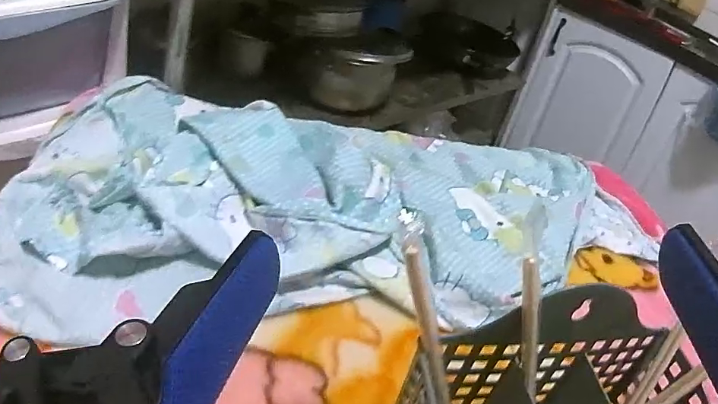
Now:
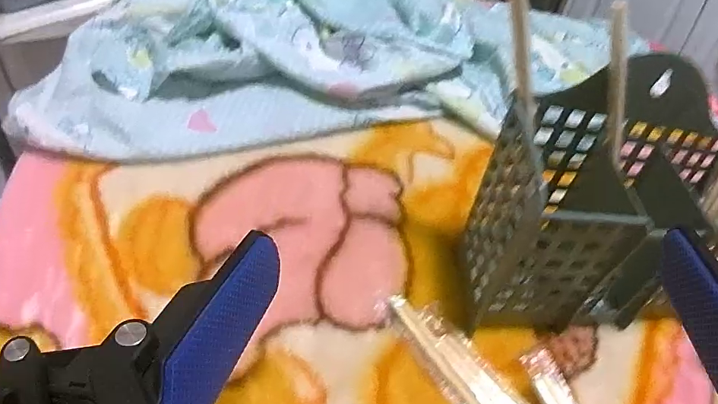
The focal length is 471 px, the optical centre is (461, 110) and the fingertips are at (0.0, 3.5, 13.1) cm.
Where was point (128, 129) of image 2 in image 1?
[59, 312]
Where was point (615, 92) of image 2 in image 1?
[528, 328]
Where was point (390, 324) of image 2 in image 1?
out of view
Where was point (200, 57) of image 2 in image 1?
[121, 241]
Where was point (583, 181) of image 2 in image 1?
[495, 402]
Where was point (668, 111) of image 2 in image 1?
[589, 329]
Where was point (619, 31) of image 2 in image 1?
[531, 279]
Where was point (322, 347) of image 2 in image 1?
out of view
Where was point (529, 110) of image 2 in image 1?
[436, 351]
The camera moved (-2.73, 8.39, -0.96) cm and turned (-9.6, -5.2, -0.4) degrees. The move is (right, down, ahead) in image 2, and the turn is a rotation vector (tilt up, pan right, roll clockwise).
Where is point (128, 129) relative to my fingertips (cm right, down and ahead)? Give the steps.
Match in image 1: (59, 312)
Lens distortion: too large to triangulate
Depth ≈ 26.6 cm
Right of the camera ≈ -23.1 cm
Down from the camera ≈ 1.3 cm
From the fingertips = (right, down, depth) - fingertips = (-23.1, 1.3, 26.6) - (0.0, 3.5, 13.1) = (-23.1, -2.2, 13.5) cm
Is that point where the fingertips would close? no
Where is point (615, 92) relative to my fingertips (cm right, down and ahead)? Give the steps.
Match in image 1: (528, 328)
Lens distortion: too large to triangulate
Depth ≈ 23.5 cm
Right of the camera ≈ 7.9 cm
Down from the camera ≈ -0.9 cm
From the fingertips = (right, down, depth) - fingertips = (7.9, -0.9, 23.5) - (0.0, 3.5, 13.1) = (7.9, -4.4, 10.4) cm
Is that point where the fingertips would close? no
